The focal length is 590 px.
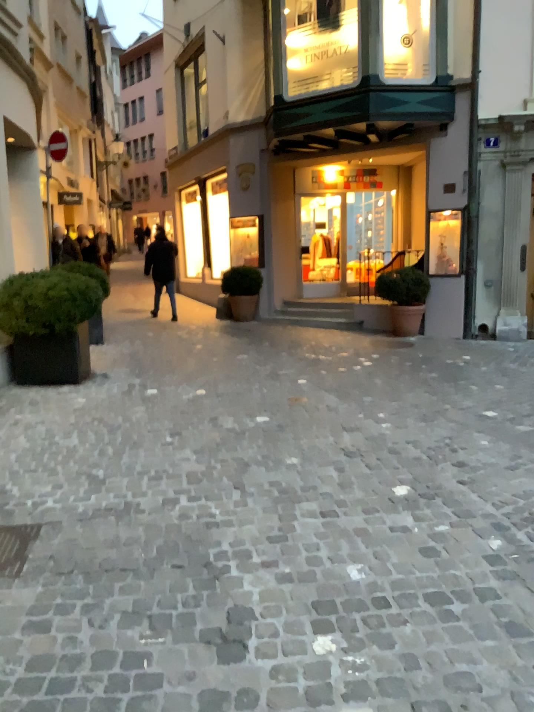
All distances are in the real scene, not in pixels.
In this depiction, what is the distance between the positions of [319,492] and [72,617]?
1.50 metres

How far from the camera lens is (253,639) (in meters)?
2.02

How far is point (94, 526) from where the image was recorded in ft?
9.36

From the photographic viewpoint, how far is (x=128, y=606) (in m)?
2.20

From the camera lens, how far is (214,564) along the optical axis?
2498mm

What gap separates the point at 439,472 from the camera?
3.51 m

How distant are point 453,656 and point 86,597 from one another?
52.5 inches

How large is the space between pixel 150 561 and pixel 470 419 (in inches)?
115

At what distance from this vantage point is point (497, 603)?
7.23 ft

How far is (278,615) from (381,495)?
1207 millimetres

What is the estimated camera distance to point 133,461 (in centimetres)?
369

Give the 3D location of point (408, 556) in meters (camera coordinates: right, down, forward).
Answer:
(0.61, 0.89, 2.55)

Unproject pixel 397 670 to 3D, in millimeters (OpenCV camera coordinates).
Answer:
(415, 1014, 1868)

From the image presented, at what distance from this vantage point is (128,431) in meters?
4.28

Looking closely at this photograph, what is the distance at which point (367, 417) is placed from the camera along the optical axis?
15.3 feet

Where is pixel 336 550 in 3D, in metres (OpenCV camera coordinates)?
(0.31, 0.89, 2.61)
